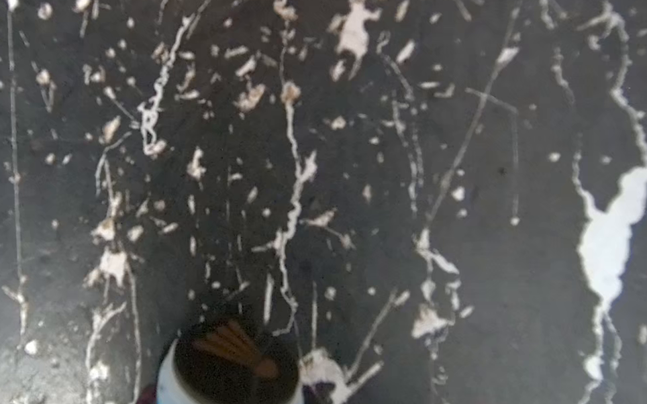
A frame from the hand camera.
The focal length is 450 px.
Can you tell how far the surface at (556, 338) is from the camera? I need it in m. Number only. 0.114
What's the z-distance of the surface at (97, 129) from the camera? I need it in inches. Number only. 3.3
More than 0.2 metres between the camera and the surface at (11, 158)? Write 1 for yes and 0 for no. 0
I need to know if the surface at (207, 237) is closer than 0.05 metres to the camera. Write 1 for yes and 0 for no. 0
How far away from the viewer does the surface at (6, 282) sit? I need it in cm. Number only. 8.5
